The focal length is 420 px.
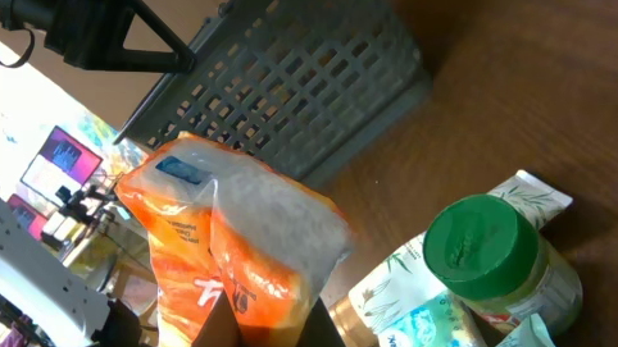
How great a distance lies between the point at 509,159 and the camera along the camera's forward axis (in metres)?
0.416

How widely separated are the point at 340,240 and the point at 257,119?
1.656 feet

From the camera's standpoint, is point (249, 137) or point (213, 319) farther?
point (249, 137)

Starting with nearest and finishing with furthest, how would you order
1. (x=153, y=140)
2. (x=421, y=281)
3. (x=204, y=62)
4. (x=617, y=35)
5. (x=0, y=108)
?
1. (x=421, y=281)
2. (x=617, y=35)
3. (x=204, y=62)
4. (x=153, y=140)
5. (x=0, y=108)

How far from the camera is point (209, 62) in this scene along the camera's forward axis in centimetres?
50.5

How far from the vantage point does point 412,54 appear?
564 mm

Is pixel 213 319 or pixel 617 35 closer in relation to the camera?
pixel 213 319

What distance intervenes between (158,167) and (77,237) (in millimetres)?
2470

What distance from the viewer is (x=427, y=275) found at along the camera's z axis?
0.359 metres

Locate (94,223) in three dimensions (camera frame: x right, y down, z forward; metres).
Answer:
(-1.197, 0.281, 2.217)

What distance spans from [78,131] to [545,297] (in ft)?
8.690

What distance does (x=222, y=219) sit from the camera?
0.257 ft

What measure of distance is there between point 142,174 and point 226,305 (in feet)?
0.113

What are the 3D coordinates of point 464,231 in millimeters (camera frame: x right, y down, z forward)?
(101, 37, 286)

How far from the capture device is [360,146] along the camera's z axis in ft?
2.055

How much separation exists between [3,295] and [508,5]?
73.3cm

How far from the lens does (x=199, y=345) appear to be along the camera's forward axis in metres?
0.066

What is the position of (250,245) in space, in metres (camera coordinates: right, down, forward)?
(-0.011, 0.013, 0.075)

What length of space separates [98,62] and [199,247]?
24.9 cm

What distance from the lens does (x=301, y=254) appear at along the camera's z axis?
75mm

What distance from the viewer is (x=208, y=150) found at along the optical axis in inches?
3.69

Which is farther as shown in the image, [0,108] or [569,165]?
[0,108]

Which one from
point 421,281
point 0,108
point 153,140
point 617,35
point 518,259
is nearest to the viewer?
point 518,259
